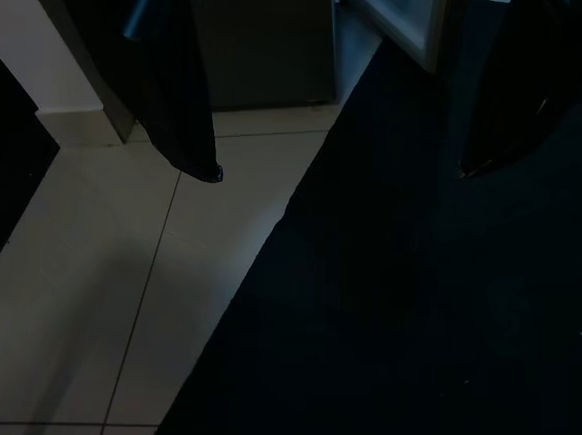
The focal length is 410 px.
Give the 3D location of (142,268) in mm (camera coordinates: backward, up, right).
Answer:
(-786, -99, -282)

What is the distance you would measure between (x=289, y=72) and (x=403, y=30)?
286 mm

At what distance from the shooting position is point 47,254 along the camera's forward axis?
0.84 meters

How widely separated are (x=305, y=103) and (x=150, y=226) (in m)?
0.47

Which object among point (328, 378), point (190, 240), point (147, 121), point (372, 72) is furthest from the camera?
point (372, 72)

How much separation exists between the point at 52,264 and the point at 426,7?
94.6cm

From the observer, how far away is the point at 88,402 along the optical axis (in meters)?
0.63

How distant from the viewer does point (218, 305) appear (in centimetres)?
70.8

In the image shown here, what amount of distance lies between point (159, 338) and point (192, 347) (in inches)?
2.50

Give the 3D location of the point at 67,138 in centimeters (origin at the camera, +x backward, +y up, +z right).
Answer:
(-98.8, 18.9, -53.3)

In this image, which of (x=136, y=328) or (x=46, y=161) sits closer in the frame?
(x=136, y=328)

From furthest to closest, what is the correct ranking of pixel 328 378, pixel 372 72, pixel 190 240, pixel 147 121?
pixel 372 72 > pixel 190 240 > pixel 328 378 > pixel 147 121

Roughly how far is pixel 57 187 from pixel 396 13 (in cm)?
89.3

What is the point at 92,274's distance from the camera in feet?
2.62

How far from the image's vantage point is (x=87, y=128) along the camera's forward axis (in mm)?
953

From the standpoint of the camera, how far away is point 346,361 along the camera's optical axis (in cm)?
60.3

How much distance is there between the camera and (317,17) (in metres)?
0.81

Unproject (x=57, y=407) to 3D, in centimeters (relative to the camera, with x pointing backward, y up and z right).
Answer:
(-63.8, -29.7, -36.3)

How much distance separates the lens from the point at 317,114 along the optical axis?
0.98m

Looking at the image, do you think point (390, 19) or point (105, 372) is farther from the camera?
point (390, 19)

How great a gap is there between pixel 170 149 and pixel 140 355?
2.165 ft

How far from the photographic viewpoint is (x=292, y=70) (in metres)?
0.90

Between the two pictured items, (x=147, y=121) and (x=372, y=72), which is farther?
(x=372, y=72)
